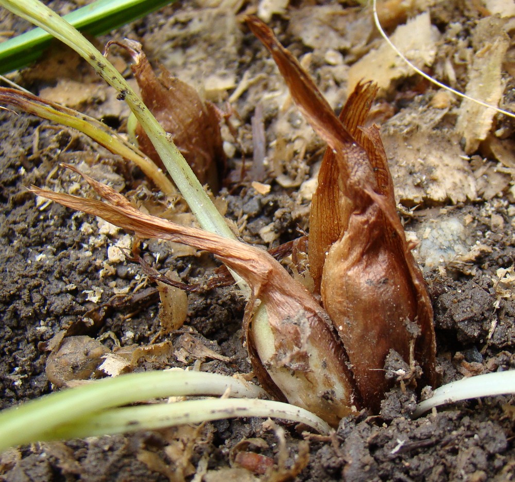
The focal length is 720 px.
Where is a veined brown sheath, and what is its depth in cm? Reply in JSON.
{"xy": [338, 267], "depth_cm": 9.4}
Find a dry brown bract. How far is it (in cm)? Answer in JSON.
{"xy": [179, 118], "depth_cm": 12.5}
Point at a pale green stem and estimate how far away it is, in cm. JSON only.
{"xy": [182, 417], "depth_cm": 8.4}
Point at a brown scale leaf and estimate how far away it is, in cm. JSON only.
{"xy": [361, 236], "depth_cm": 9.1}
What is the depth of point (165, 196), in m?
0.13
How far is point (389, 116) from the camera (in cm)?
13.6
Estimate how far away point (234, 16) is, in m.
0.16
